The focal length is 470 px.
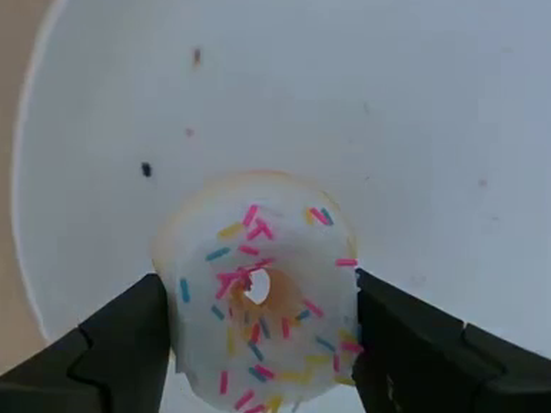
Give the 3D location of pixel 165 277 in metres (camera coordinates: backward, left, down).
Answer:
(-0.089, 0.022, 0.014)

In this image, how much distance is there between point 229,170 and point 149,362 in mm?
56

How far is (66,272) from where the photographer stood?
0.108 m

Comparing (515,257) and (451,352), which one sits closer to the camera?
(451,352)

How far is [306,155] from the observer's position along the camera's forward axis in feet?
0.402

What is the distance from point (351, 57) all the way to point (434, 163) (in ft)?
0.117

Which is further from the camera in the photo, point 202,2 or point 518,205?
point 518,205

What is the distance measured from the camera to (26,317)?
131 mm

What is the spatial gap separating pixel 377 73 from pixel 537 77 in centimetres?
4.1

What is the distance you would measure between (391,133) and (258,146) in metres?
0.034

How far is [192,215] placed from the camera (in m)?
0.088

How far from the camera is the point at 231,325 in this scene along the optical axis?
0.293 feet

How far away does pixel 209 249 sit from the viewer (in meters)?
0.085

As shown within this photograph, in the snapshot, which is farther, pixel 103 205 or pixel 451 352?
pixel 103 205

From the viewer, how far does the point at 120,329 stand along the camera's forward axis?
0.073 metres

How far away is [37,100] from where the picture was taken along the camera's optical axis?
94mm

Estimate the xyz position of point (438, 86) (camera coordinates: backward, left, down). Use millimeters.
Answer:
(-123, -40, -30)

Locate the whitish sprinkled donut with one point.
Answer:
(259, 290)
